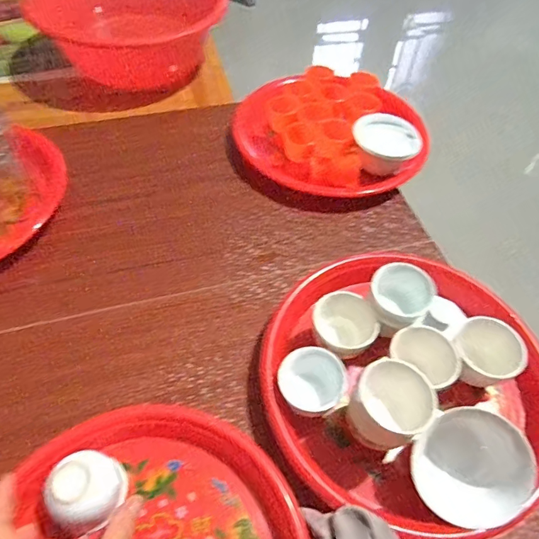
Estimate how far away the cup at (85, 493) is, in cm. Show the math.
Edge pixels: (86, 450), (86, 533)
True span ≈ 6.1 cm
Apparent span = 533 − 450 = 83 px
Focal length ≈ 420 px
Depth = focal length × true span ÷ apparent span = 420 × 6.1 ÷ 83 = 30.9 cm
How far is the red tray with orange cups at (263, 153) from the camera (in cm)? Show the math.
Edge pixels: (230, 123), (428, 156)
True span ≈ 26.3 cm
Apparent span = √((428 − 230)² + (156 − 123)²) = 201 px
Depth = focal length × true span ÷ apparent span = 420 × 26.3 ÷ 201 = 55.0 cm
